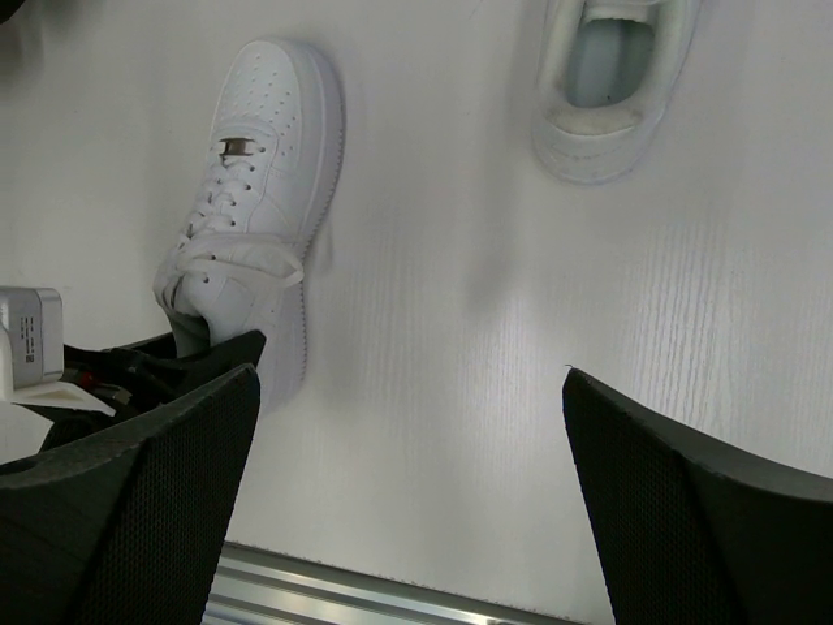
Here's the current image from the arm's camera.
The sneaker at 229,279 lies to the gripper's left.
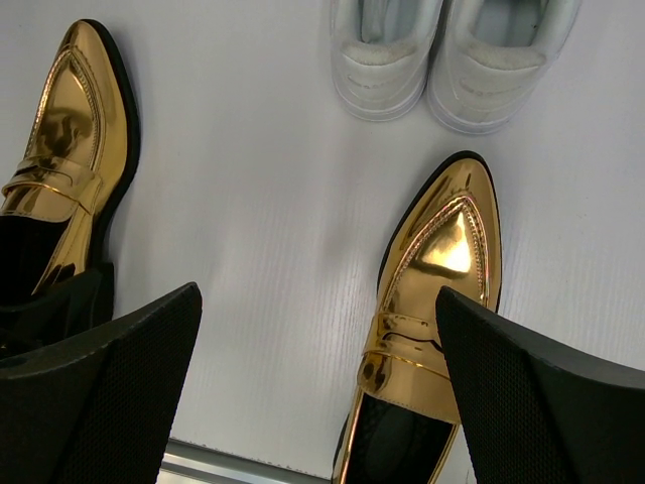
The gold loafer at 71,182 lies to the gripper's left.
